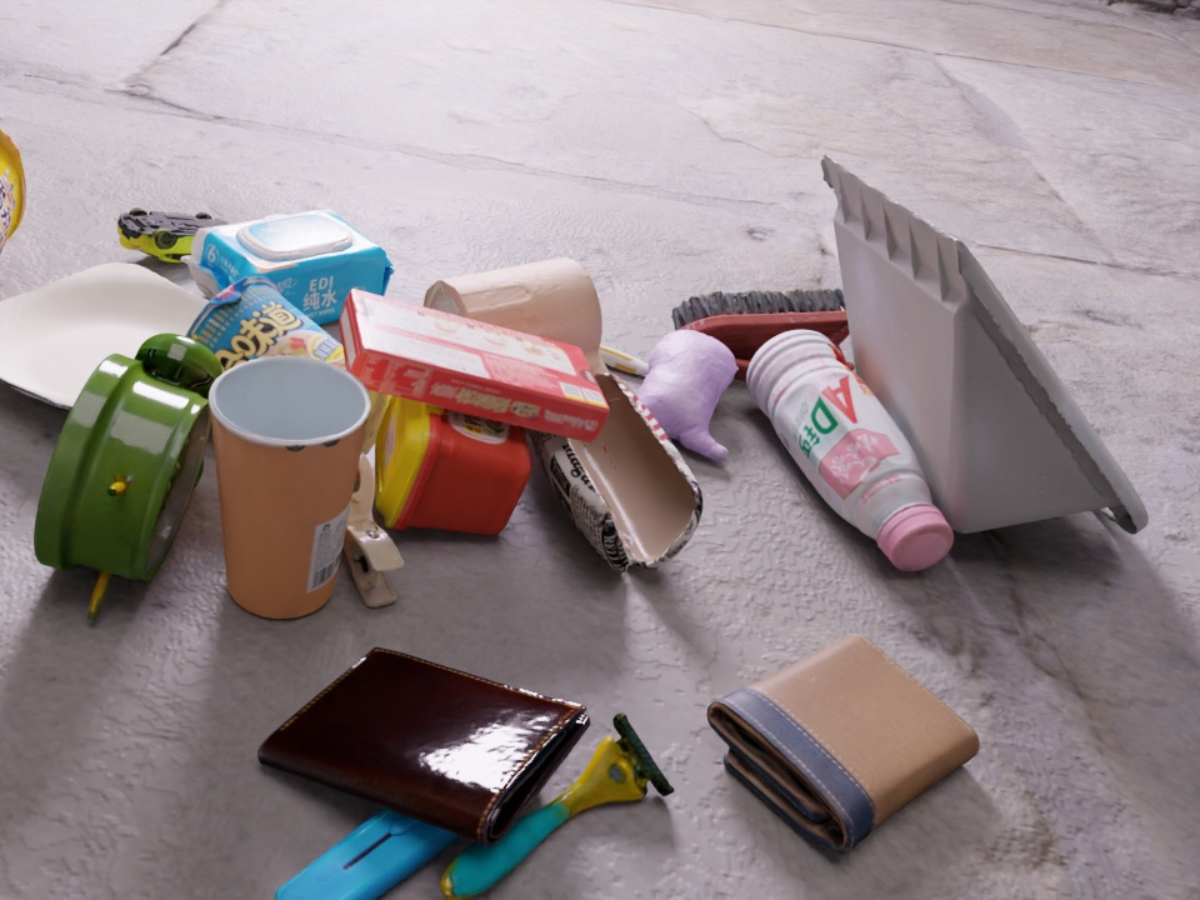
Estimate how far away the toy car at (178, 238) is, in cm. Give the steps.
Edge pixels: (119, 216), (227, 223)
Actual span ≈ 8.6 cm
Span in pixels = √((227 − 119)² + (223 − 216)²) = 108 px
Focal length ≈ 1150 px
Depth = focal length × actual span ÷ span in pixels = 1150 × 8.6 ÷ 108 = 91.6 cm
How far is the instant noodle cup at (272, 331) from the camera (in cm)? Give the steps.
Edge pixels: (209, 300), (372, 443)
Actual span ≈ 13.5 cm
Span in pixels = √((372 − 209)² + (443 − 300)²) = 217 px
Depth = focal length × actual span ÷ span in pixels = 1150 × 13.5 ÷ 217 = 71.5 cm
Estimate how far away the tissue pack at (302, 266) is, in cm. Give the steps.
Edge pixels: (195, 237), (388, 285)
Actual span ≈ 15.0 cm
Span in pixels = √((388 − 195)² + (285 − 237)²) = 199 px
Depth = focal length × actual span ÷ span in pixels = 1150 × 15.0 ÷ 199 = 86.7 cm
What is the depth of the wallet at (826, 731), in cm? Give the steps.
Edge pixels: (753, 794), (911, 676)
Actual span ≈ 9.8 cm
Span in pixels = √((911 − 753)² + (794 − 676)²) = 197 px
Depth = focal length × actual span ÷ span in pixels = 1150 × 9.8 ÷ 197 = 57.2 cm
